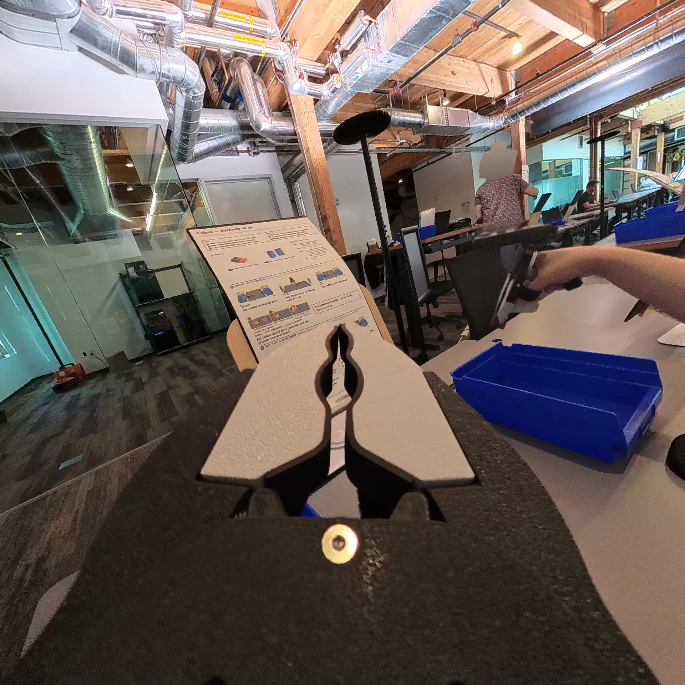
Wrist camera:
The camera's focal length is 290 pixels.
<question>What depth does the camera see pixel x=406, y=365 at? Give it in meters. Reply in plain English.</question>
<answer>I'd say 0.10 m.</answer>
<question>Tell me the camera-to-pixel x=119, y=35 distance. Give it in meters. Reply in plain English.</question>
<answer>Looks like 1.86 m.</answer>
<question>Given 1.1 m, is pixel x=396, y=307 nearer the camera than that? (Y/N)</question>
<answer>N</answer>
